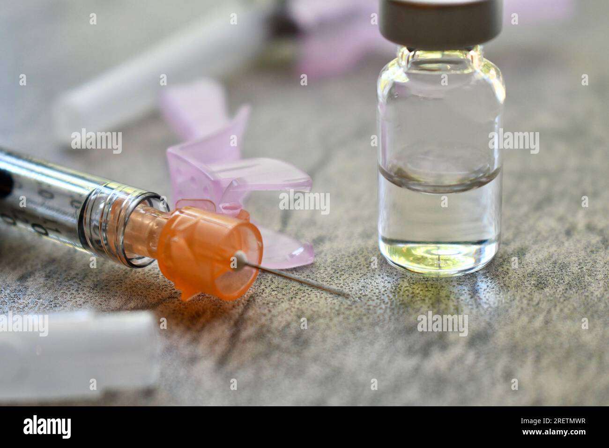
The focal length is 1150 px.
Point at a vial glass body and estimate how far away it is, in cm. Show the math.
Pixel: (439, 161)
Edges: (439, 274), (441, 51)
Apparent span = √((441 - 439)² + (274 - 51)²) = 223 px
Physical span ≈ 2.8 cm
Depth = focal length · physical span / apparent span = 1150 · 2.8 / 223 = 14.4 cm
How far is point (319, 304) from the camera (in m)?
0.142
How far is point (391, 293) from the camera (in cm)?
14.3
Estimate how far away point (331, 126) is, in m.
0.188
